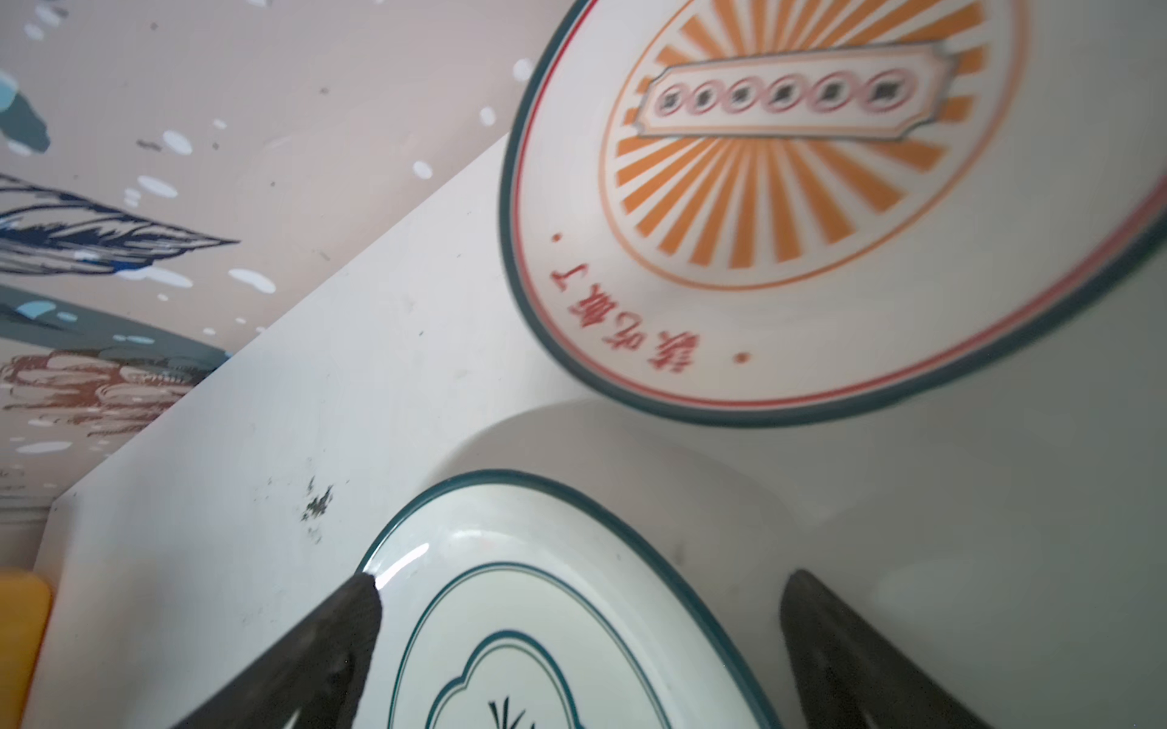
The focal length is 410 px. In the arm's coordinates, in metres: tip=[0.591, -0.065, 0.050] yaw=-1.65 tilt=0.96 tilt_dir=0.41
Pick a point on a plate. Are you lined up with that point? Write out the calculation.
Plate: pixel (816, 198)
Going straight down, the gripper lands at: (634, 576)
Error right in the picture: about 0.063 m
Error up in the picture: about 0.090 m
Picture right, in the arm's axes = (cos(yaw), sin(yaw)) = (cos(-1.65), sin(-1.65)) = (-0.079, -0.997)
Picture up, in the arm's axes = (-sin(yaw), cos(yaw)) = (0.997, -0.079)
Move = error right * picture right + error up * picture up = 0.063 * (-0.079, -0.997) + 0.090 * (0.997, -0.079) = (0.085, -0.070) m
Target = tip + move = (0.591, -0.065) + (0.085, -0.070) = (0.676, -0.135) m
Length of the move = sqrt(0.085^2 + (-0.070)^2) = 0.110 m
Lined up (within 0.02 m)? 0.110 >= 0.02, so no
